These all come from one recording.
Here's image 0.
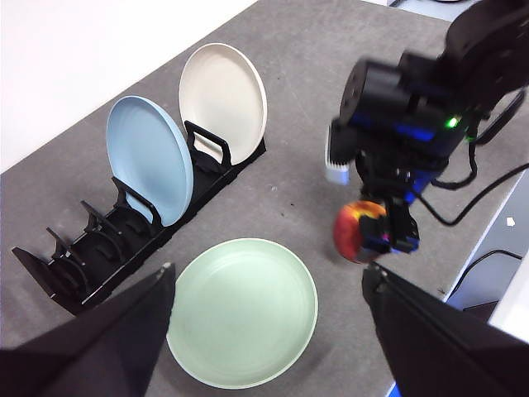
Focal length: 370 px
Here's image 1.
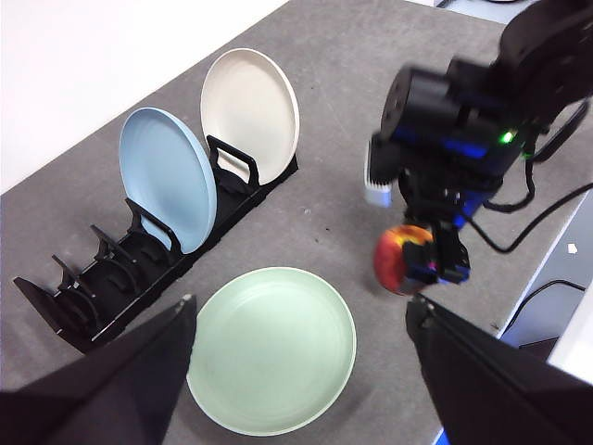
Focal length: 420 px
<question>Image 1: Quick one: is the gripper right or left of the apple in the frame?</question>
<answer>left</answer>
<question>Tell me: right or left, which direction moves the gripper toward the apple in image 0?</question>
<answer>right</answer>
